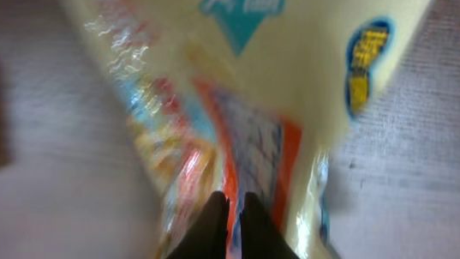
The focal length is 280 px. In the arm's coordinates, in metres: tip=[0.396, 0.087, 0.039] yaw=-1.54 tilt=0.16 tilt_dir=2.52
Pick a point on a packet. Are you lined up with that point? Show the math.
Packet: at (247, 41)
Where the gripper would land: (242, 125)
Offset right in the picture ~ 0.001 m
Offset up in the picture ~ 0.042 m
Picture right, in the arm's axes = (cos(yaw), sin(yaw)) = (cos(-1.54), sin(-1.54)) = (0.031, -1.000)
Picture up, in the arm's axes = (-sin(yaw), cos(yaw)) = (1.000, 0.031)
Move = offset right * picture right + offset up * picture up = 0.001 * (0.031, -1.000) + 0.042 * (1.000, 0.031) = (0.042, 0.000) m
Target = tip + move = (0.396, 0.087) + (0.042, 0.000) = (0.438, 0.087) m
Distance to move = sqrt(0.042**2 + 0.000**2) = 0.042 m
Lined up (within 0.02 m)? 0.042 >= 0.02, so no
